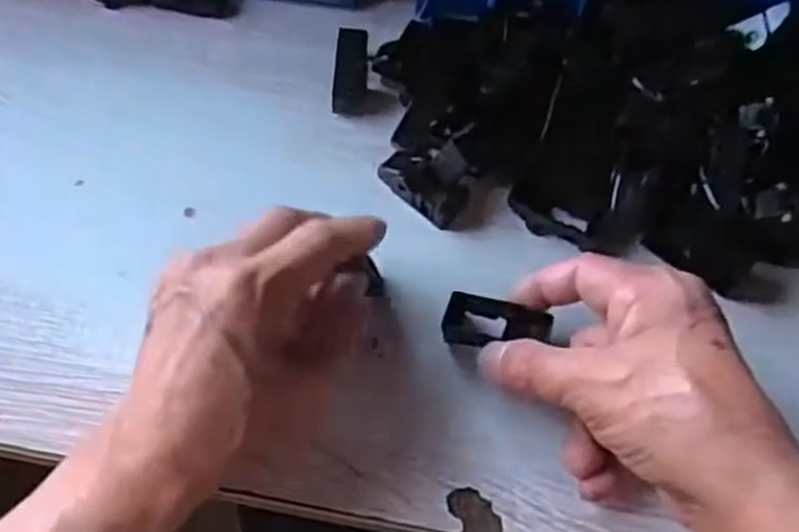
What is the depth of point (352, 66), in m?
0.440
